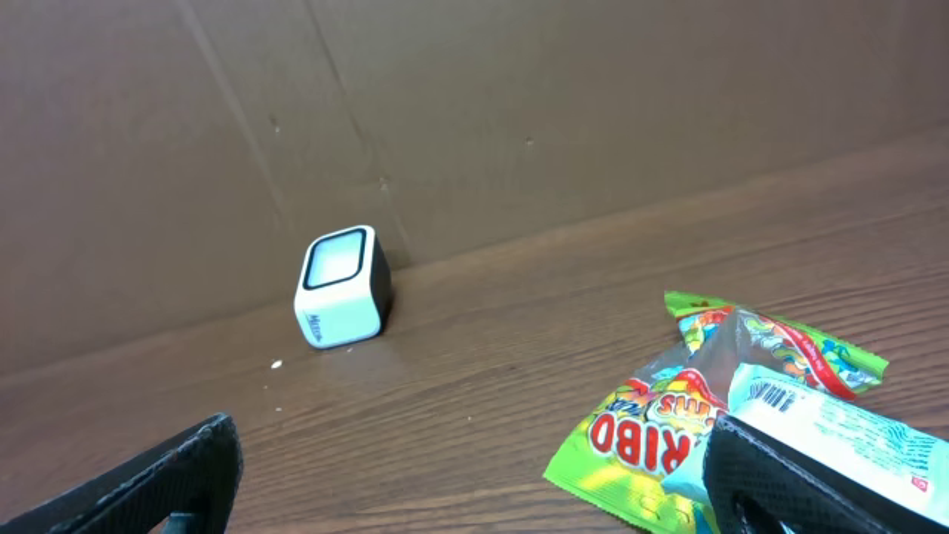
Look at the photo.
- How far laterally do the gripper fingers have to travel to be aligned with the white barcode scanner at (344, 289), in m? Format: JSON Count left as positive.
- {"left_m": 0.134}
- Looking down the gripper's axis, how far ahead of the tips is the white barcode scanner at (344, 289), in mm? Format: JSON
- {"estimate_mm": 377}
